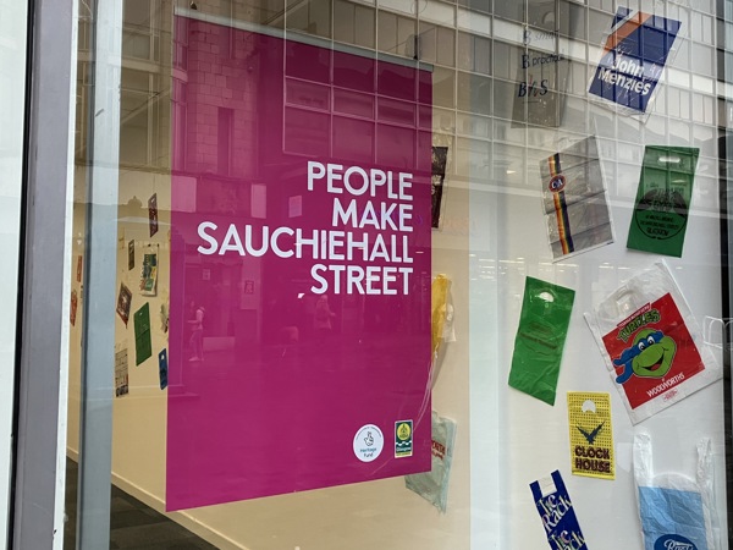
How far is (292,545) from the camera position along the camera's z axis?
282 centimetres

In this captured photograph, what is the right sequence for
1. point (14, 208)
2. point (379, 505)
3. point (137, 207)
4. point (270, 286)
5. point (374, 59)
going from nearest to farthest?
point (14, 208) < point (137, 207) < point (270, 286) < point (374, 59) < point (379, 505)

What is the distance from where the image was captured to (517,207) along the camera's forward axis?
9.07ft

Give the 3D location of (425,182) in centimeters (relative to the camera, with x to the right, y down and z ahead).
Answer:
(19, -29, 237)

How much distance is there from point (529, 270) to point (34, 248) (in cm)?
196

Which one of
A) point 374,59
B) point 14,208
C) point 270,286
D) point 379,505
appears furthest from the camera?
point 379,505

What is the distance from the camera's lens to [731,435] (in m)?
2.02

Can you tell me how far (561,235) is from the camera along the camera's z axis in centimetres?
259

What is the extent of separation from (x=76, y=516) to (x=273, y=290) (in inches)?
33.4

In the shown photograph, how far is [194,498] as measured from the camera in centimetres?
185

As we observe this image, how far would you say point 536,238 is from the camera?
2.69 meters

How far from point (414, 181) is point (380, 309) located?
0.42m

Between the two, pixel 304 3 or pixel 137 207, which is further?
pixel 304 3

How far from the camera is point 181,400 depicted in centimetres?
181

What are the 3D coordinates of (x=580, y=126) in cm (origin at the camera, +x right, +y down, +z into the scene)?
(73, -50, 255)

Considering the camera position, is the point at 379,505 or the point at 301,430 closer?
the point at 301,430

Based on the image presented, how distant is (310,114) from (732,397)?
137 cm

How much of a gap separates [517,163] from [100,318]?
6.18ft

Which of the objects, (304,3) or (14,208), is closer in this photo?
(14,208)

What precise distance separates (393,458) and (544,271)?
2.94 feet

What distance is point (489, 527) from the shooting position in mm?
2811

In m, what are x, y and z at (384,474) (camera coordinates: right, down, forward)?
(0.05, 0.58, 2.22)

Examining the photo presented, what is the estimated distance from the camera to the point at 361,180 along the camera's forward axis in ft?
7.06
